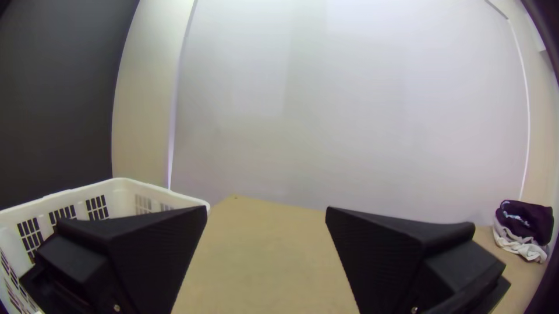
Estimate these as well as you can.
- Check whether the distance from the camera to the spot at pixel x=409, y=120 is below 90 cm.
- yes
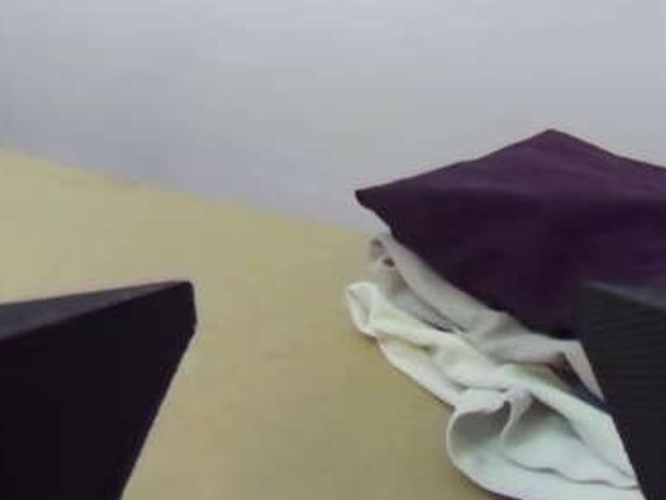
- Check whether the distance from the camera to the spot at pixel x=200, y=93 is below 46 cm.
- no
